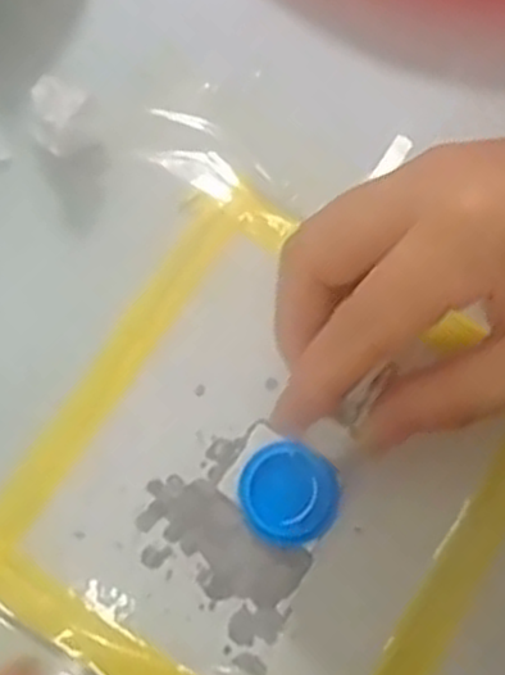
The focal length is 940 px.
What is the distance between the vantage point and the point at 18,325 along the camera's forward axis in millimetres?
313

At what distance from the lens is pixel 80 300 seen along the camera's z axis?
315mm

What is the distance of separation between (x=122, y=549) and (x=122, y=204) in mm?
114

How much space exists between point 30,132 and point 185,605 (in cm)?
16.6

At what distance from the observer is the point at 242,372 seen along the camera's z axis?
0.30 m

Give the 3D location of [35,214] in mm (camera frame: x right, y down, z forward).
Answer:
(-76, -43, 322)

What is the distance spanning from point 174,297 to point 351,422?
86mm

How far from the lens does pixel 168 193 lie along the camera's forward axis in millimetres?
320

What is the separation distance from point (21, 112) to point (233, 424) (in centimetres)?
13.5

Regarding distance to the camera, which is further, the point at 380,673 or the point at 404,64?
the point at 404,64

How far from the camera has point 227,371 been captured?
30.3cm

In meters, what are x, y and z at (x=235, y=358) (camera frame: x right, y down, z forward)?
(-0.006, 0.006, 0.304)

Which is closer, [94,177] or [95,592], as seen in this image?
[95,592]

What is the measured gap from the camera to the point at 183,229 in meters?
0.32

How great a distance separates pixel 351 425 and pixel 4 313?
12.8 cm

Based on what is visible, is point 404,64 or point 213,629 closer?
point 213,629

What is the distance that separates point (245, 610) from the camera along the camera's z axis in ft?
0.93

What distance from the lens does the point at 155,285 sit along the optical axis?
0.32 meters

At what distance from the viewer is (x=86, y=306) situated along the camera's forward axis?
314 mm

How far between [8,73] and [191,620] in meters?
0.20

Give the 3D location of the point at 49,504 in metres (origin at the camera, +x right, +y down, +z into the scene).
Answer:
(-0.062, 0.051, 0.293)
